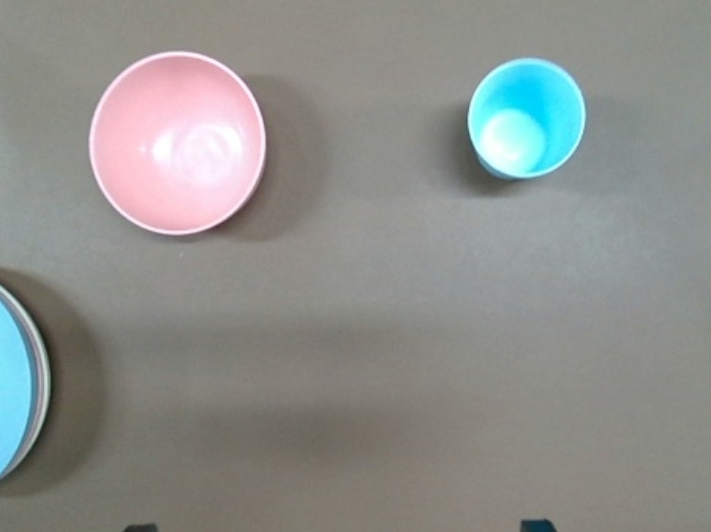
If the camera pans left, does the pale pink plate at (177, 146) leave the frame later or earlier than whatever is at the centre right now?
later
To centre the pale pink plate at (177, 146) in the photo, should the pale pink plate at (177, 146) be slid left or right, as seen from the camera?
right
